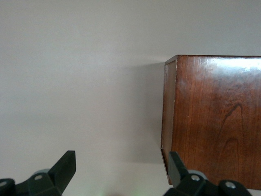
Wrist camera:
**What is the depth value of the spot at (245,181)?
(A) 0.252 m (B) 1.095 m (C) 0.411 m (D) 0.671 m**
(C)

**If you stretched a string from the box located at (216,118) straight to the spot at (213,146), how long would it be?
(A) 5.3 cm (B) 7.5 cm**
(B)

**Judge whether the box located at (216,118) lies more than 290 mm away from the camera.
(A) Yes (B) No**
(A)

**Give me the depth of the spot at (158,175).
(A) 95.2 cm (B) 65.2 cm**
(B)

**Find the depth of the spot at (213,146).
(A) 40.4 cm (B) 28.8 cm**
(A)

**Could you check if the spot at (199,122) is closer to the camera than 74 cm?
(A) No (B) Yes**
(B)

